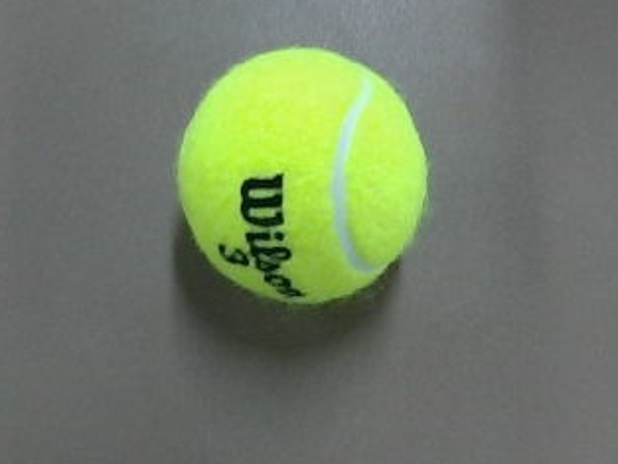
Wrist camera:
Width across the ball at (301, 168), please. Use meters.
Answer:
0.065
